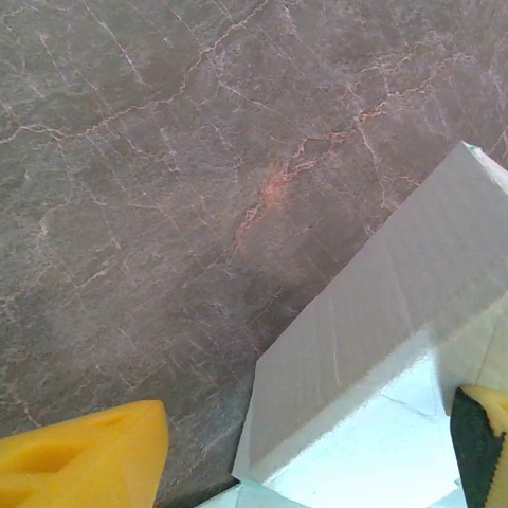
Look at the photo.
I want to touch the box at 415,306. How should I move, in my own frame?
To get to the box at 415,306: 24 mm to the right, 21 mm up and 11 mm forward.
